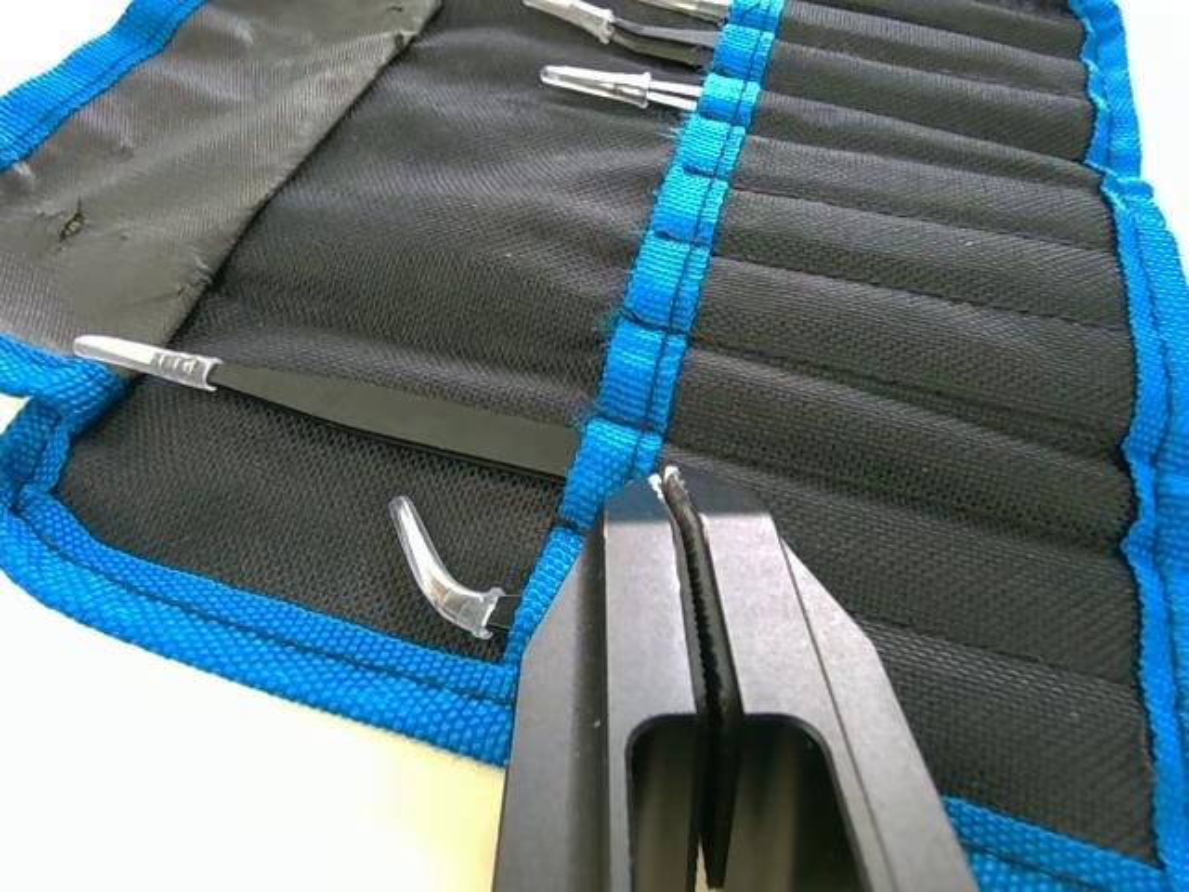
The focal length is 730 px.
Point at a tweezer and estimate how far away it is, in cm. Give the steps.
Pixel: (435, 426)
Edge pixels: (74, 343), (572, 456)
Span in the image = √((572 - 74)² + (456 - 343)²) = 511 px
True span ≈ 8.3 cm
Distance from the camera = focal length × true span / span in the image = 730 × 8.3 / 511 = 11.9 cm
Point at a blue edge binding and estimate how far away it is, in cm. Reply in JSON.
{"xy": [290, 651], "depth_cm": 9.4}
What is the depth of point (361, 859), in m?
0.083
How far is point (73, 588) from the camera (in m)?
0.098
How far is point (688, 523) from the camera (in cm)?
7.4
